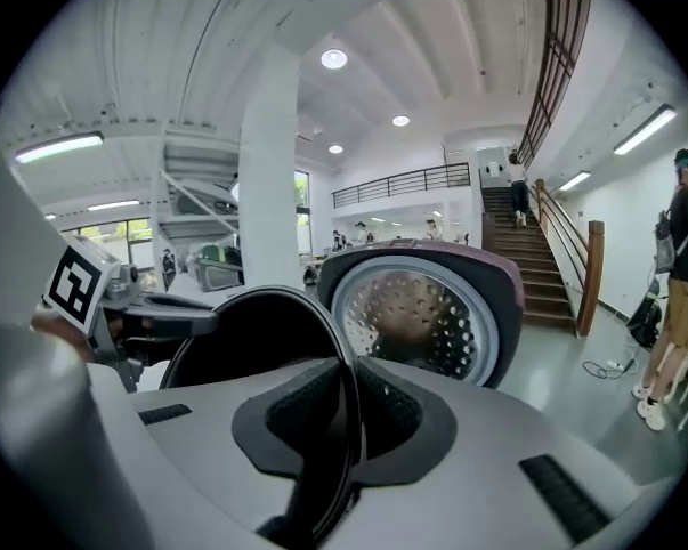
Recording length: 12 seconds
What distance separates point column 357, row 164 from the camera? In cm, please. Roughly is fine. Number only.
605
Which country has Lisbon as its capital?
Portugal
Give me the depth of the point @ column 248, row 338. In cm, please. Roughly is fine. Number only.
17
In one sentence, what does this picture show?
A fisheye view from a gripper facing an open appliance-like object with a dotted metallic lid, inside a large white hall with a staircase.
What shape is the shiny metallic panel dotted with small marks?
Round
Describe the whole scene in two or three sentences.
A wide-angle camera mounted on a gripper looks out over a bright, white-walled hall. Just beyond the gripper is a dark, rounded object with an open lid whose metallic inner side is dotted with dimples or holes. Behind it are a white column, a staircase with wooden rails, a railed upper level and several people.
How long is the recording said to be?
12 seconds
